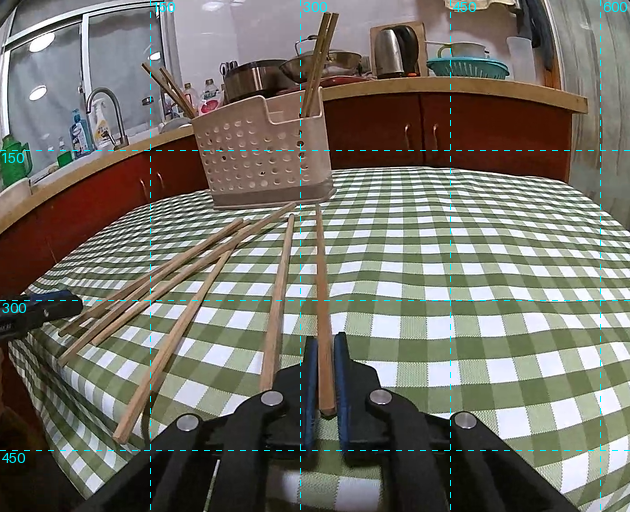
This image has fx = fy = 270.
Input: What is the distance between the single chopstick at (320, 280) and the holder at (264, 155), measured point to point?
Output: 8.3 inches
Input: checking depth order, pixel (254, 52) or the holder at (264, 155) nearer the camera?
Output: The holder at (264, 155)
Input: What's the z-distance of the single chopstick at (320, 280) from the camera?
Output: 6.9 inches
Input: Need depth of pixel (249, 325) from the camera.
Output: 6.1 inches
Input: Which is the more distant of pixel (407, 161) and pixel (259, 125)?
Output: Pixel (407, 161)
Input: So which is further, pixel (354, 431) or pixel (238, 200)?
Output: Pixel (238, 200)
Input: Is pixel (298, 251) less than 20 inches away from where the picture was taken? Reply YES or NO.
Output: YES
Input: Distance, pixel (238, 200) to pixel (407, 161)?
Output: 18.5 inches
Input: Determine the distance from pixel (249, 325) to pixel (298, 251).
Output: 3.5 inches
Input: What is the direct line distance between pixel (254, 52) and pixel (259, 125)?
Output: 62.0 inches
